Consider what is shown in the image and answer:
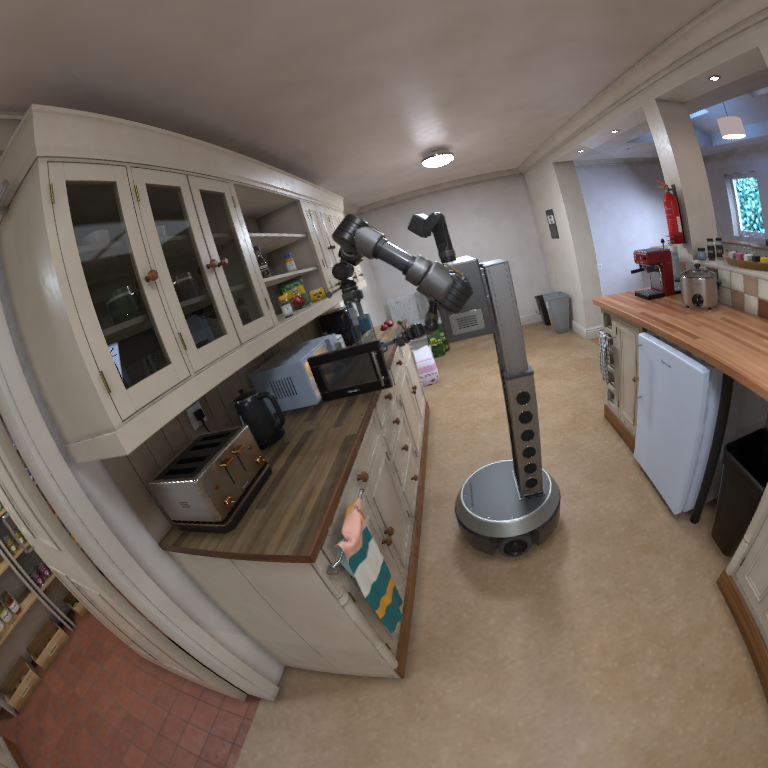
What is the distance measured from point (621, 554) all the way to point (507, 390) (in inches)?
39.58

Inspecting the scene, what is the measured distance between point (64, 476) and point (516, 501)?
5.757 ft

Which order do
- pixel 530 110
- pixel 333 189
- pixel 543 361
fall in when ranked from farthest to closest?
1. pixel 543 361
2. pixel 333 189
3. pixel 530 110

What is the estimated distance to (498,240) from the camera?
442.4cm

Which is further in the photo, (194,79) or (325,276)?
(325,276)

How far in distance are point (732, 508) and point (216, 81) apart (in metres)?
2.616

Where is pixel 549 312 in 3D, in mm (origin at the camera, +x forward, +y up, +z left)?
(4081, 954, -2208)

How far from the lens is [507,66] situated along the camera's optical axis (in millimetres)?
1087

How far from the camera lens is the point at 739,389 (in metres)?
0.874

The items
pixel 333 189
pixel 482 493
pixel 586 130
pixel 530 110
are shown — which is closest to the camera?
pixel 482 493

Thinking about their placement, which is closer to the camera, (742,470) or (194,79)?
(194,79)

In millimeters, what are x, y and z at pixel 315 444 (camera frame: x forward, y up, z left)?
(1204, -221, 250)

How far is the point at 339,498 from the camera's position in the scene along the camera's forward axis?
0.909m

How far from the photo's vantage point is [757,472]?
83.7 cm

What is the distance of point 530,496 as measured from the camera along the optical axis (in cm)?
146.1

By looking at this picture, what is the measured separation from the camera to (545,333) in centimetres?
421.0

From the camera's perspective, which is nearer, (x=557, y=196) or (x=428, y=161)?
(x=428, y=161)

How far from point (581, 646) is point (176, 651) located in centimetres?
154.8

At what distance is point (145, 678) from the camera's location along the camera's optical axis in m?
1.030

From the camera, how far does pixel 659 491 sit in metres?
1.328

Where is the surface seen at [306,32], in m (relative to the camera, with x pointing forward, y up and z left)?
(0.659, 1.157, 0.255)

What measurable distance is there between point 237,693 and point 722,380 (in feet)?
7.931

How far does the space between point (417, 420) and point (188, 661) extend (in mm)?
2128
